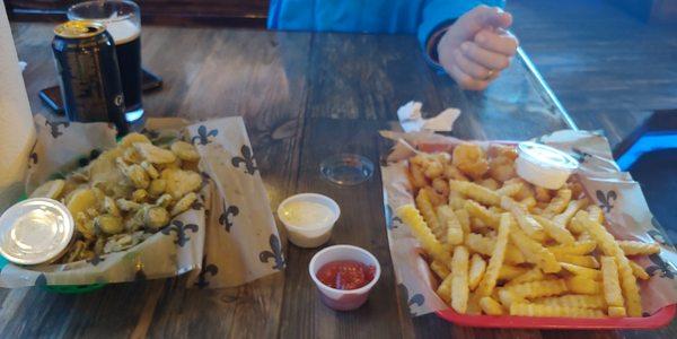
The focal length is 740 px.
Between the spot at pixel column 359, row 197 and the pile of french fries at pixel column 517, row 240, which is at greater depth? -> spot at pixel column 359, row 197
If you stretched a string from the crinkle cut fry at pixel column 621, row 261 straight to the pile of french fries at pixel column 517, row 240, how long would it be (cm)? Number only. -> 8.7
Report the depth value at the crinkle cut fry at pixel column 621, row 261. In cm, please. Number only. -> 61.3
